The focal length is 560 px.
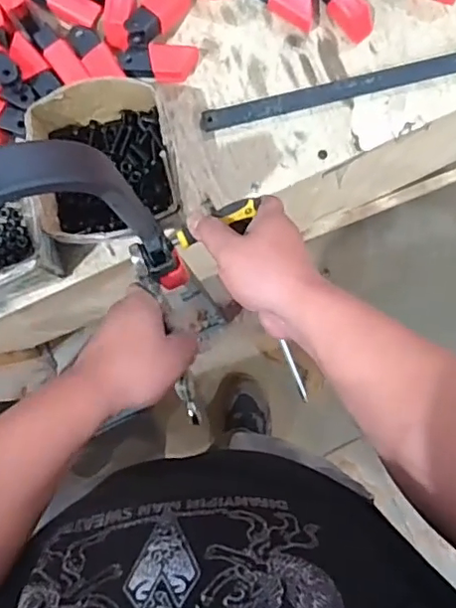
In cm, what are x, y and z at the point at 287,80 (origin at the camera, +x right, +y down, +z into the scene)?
(7.1, -26.3, 65.2)

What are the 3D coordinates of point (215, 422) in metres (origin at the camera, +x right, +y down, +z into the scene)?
(-0.028, 0.283, 1.366)

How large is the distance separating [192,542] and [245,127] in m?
0.471

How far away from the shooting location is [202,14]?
0.656 meters

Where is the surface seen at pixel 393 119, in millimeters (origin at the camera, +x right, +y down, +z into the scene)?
(196, -217, 648)

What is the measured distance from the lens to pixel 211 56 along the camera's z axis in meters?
0.653

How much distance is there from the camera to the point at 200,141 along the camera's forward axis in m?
0.643

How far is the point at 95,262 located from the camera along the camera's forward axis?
0.641m

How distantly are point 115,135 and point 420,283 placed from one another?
108.2cm

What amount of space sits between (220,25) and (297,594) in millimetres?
602

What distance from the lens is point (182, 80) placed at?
64.0cm

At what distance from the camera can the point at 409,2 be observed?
25.97 inches

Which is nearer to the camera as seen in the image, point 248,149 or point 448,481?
point 448,481

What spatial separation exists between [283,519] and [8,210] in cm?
47.1

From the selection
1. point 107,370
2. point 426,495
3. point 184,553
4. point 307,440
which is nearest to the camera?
point 184,553

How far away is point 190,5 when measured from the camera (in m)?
0.655

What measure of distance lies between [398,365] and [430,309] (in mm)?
1210

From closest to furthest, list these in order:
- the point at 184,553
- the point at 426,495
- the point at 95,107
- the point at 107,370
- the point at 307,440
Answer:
the point at 184,553 → the point at 426,495 → the point at 107,370 → the point at 95,107 → the point at 307,440

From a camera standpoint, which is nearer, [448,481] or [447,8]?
[448,481]

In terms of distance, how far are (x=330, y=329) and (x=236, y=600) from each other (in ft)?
0.615

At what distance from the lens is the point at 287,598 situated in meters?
0.281

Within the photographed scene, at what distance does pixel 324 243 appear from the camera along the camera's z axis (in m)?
1.403

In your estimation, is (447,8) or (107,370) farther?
(447,8)
